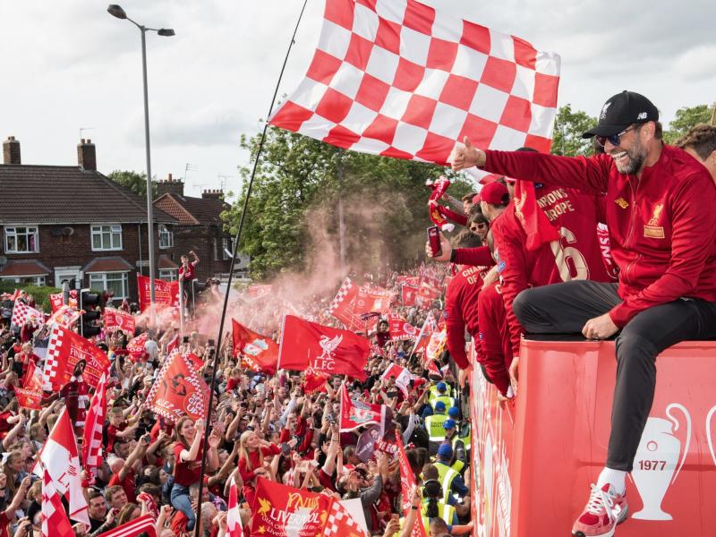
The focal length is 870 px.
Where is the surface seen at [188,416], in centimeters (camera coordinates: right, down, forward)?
(-207, 181, 1061)

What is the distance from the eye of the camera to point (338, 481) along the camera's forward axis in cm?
934

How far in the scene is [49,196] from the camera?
5189 centimetres

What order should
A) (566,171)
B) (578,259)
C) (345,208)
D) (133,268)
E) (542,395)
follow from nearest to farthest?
(542,395) → (566,171) → (578,259) → (345,208) → (133,268)

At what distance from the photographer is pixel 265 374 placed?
17.7 metres

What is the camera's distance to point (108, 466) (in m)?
9.86

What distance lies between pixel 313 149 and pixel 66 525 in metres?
37.4

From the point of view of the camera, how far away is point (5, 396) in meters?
15.0

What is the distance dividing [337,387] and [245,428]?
13.5 feet

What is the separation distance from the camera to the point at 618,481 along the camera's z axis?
282 centimetres

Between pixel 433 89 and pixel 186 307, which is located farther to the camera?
pixel 186 307

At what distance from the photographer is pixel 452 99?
24.0ft

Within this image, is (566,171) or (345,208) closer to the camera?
(566,171)

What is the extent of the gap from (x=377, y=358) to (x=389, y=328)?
5.60 ft

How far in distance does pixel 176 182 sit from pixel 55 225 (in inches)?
852

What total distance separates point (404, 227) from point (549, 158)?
1692 inches

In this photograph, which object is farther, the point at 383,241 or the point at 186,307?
the point at 383,241

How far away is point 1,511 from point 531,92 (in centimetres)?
650

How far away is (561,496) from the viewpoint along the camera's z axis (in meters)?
2.89

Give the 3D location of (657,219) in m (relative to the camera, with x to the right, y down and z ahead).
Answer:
(1.13, -0.18, 3.28)

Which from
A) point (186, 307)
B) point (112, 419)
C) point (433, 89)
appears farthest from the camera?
point (186, 307)

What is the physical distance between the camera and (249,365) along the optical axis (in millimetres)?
16326

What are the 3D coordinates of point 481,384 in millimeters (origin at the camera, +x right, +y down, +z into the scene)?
(839, 790, 5934)
